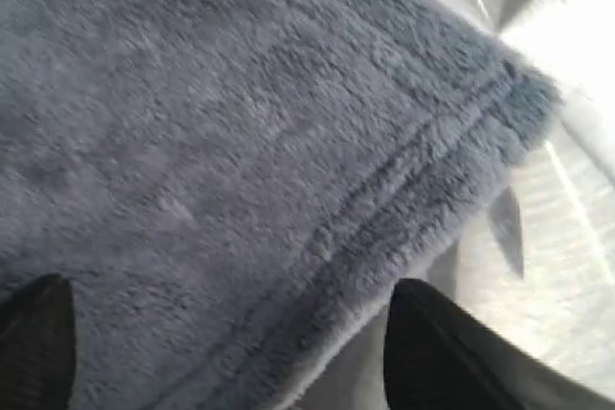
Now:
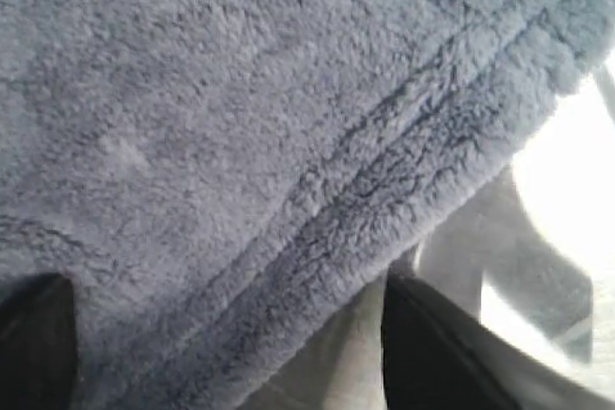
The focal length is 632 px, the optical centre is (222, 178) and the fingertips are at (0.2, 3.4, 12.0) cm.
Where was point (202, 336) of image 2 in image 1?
[248, 365]
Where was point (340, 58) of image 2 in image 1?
[343, 137]
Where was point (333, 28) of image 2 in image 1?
[338, 115]
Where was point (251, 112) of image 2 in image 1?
[275, 179]
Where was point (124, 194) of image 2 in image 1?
[176, 243]
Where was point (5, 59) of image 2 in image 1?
[83, 137]
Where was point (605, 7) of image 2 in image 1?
[540, 101]
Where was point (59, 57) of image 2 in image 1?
[127, 135]
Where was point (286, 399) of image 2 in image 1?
out of view
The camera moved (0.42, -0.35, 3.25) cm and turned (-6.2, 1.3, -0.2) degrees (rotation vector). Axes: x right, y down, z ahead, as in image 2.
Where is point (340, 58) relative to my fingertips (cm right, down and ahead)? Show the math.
Same point in image 1: (343, 137)
Lens distortion: small, but there's too little parallax to triangulate reliably
Depth by eye: about 11.0 cm
Right of the camera = (x - centre x) * depth / focal length = (340 - 222) * 11.0 / 632 = 2.1 cm
Down from the camera = (y - centre y) * depth / focal length = (58 - 178) * 11.0 / 632 = -2.1 cm
From the fingertips = (right, down, depth) - fingertips = (2.1, -2.1, 11.0) - (0.2, 3.4, 12.0) = (1.9, -5.5, -1.0) cm
Would closing now pinch that exact spot? no
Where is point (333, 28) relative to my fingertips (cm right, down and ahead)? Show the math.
Same point in image 1: (338, 115)
Lens distortion: small
With the camera's turn undone = (338, 115) rotated by (6.2, -1.3, 0.2) degrees = (325, 46)
Parallax in y = 46 - 28 = 18 px
Pixels from centre = 46 - 178 = -132 px
Depth = (focal length * move down - pixels from centre * move ahead) / parallax = (632 * (-0.35) - (-132) * 3.25) / 18 = (-221.2 - (-429)) / 18 = 207.8 / 18 = 11.5 cm
Right of the camera = (x - centre x) * depth / focal length = (333 - 222) * 11.5 / 632 = 2.0 cm
Down from the camera = (y - centre y) * depth / focal length = (28 - 178) * 11.5 / 632 = -2.7 cm
From the fingertips = (right, down, depth) - fingertips = (2.0, -2.7, 11.5) - (0.2, 3.4, 12.0) = (1.8, -6.1, -0.5) cm
Would closing now pinch that exact spot? no
